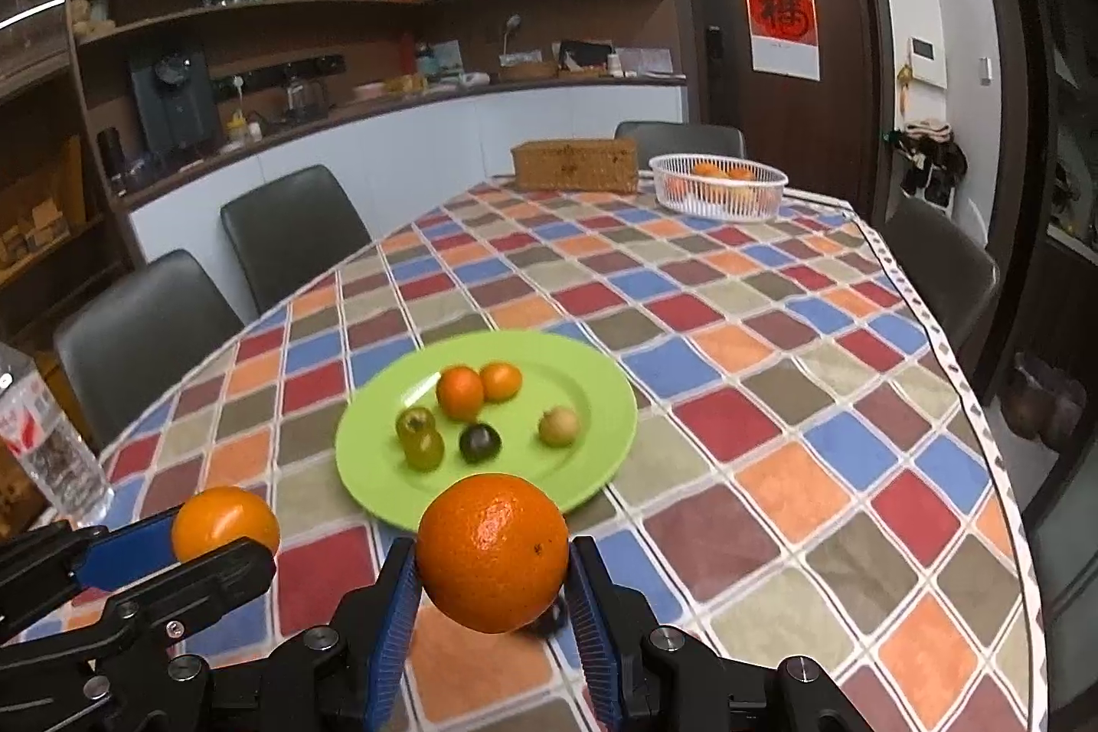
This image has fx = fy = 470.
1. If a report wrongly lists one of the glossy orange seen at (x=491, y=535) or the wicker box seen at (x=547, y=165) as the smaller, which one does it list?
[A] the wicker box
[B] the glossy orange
A
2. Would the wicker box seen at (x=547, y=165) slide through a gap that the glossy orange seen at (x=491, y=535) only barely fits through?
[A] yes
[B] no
B
